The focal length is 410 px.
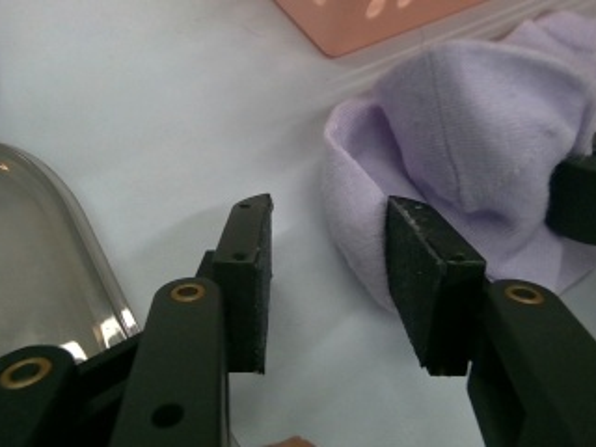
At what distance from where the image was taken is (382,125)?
0.361 feet

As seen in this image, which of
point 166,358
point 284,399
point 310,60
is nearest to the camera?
point 166,358

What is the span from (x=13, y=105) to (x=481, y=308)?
140 millimetres

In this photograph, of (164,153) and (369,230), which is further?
(164,153)

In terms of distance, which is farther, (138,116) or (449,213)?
(138,116)

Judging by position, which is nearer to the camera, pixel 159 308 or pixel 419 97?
pixel 159 308

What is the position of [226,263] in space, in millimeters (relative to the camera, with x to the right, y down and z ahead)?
(-13, 7, 71)

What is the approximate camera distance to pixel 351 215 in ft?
0.315

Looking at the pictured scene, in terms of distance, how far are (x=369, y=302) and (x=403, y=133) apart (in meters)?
0.048

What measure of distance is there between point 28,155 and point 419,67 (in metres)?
0.110

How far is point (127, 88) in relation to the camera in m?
0.132

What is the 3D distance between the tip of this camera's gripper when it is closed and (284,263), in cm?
1.5

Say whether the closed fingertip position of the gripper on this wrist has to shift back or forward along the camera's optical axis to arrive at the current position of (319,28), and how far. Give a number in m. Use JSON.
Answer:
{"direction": "forward", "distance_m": 0.037}

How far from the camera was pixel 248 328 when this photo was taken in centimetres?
7.2

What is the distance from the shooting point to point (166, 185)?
0.392ft

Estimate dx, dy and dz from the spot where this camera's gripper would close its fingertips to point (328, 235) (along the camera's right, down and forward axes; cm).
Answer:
(0.2, 0.2, 1.1)

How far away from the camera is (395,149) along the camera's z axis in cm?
11.4

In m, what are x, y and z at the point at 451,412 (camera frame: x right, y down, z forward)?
(0.040, 0.050, 0.106)

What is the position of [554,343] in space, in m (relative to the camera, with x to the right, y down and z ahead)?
(0.036, 0.017, 0.057)

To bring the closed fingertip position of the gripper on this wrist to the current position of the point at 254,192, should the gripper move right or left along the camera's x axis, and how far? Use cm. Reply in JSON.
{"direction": "left", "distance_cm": 2.1}

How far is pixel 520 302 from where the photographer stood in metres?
0.065

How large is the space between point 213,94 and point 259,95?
0.053ft

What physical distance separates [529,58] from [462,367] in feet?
0.231

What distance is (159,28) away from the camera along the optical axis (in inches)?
5.77

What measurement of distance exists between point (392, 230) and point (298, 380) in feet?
0.148

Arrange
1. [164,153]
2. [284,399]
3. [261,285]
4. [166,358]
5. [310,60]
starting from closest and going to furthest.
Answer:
[166,358] → [261,285] → [284,399] → [164,153] → [310,60]

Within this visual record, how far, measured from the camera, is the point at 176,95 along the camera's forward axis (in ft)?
0.442
